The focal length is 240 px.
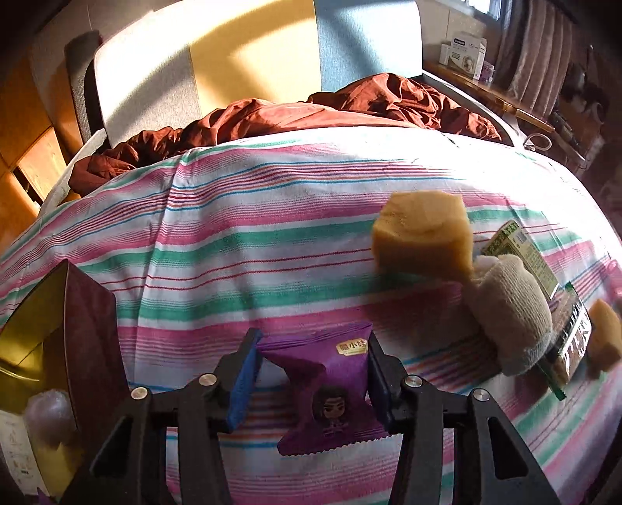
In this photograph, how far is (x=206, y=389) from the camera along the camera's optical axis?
6.6 centimetres

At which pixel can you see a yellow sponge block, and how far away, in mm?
[422, 237], 115 mm

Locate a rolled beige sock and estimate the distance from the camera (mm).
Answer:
[505,307], 99 mm

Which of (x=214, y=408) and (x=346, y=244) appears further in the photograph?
(x=346, y=244)

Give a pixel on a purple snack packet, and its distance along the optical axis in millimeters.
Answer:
[331, 385], 80 millimeters

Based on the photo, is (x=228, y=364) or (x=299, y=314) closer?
(x=228, y=364)

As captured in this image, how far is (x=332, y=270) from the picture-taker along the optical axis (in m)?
0.149

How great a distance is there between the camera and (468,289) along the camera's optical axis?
0.118 m

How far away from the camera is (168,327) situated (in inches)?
5.31

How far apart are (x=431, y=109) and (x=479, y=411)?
55.8 centimetres

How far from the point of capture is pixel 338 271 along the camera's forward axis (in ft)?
0.490

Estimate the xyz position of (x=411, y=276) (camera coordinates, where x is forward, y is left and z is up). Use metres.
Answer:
(0.148, -0.067, -0.003)

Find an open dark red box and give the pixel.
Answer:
[84,323]

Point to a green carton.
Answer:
(521,253)

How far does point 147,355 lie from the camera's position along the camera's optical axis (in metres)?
0.120

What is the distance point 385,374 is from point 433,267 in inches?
2.87

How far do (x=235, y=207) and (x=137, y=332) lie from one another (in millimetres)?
119

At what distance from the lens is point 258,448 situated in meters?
0.096

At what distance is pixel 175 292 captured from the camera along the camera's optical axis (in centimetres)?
14.9

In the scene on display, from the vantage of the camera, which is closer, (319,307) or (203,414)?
(203,414)

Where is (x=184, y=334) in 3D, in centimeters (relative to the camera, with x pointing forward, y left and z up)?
(13.4, 7.9, -4.0)

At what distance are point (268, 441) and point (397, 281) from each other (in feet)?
0.399
